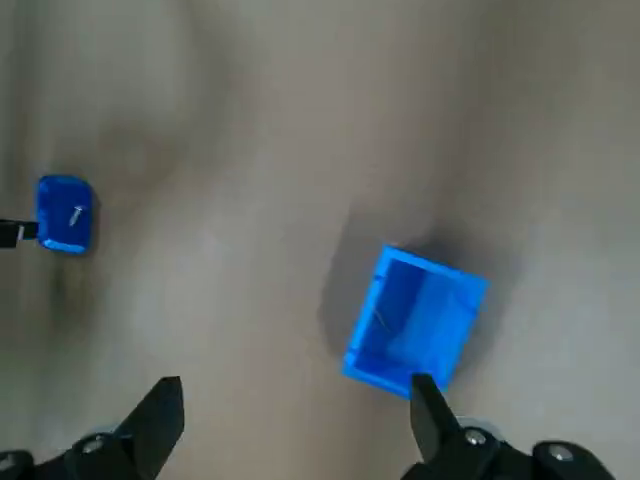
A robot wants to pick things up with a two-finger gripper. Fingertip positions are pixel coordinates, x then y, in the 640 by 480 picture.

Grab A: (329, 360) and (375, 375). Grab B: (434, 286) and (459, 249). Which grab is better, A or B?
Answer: B

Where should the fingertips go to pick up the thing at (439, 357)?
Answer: [[355, 298], [383, 308]]

